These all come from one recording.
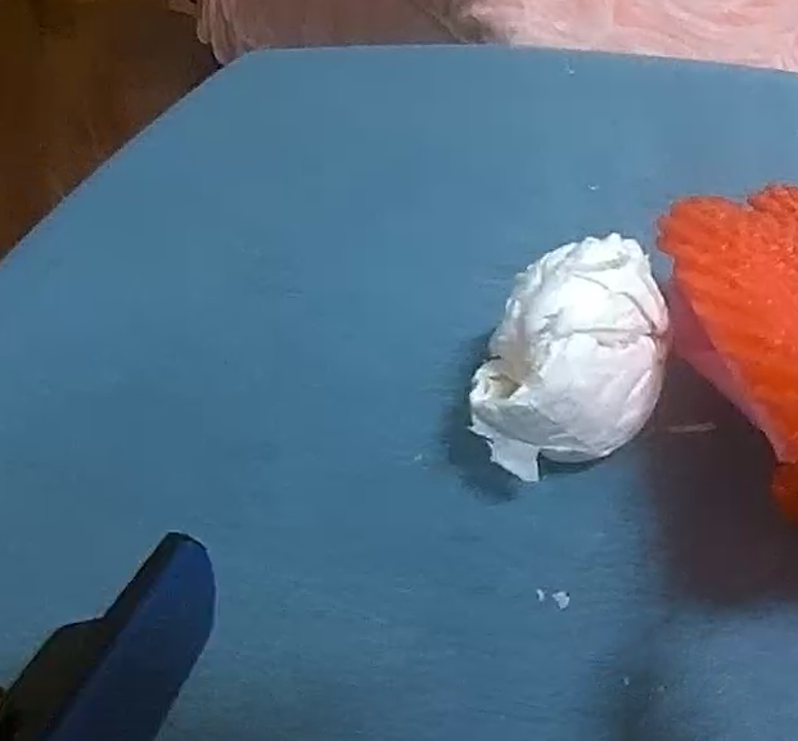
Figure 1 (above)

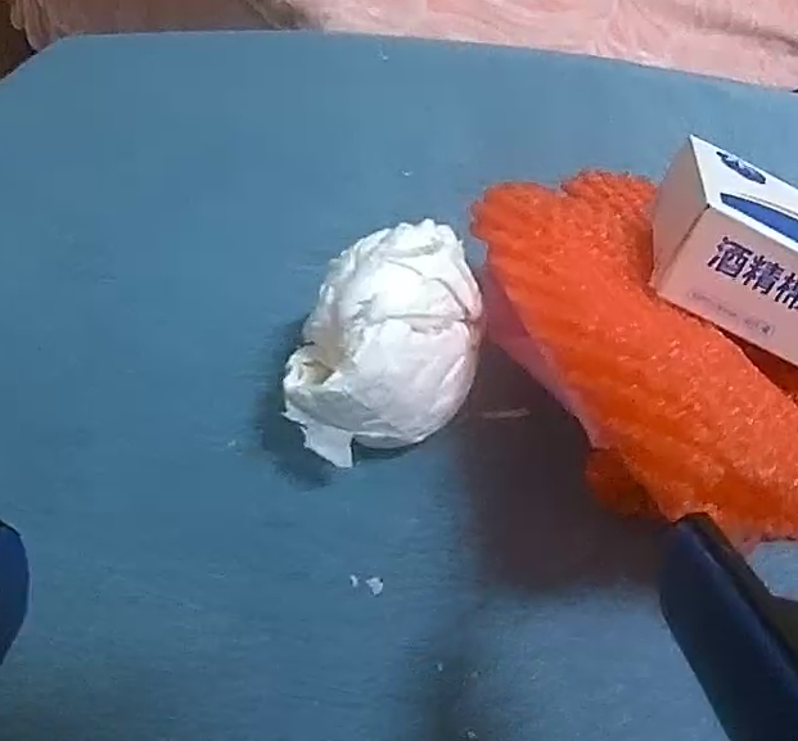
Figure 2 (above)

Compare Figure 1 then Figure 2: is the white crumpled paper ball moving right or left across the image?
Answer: left
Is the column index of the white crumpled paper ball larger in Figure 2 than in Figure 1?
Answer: no
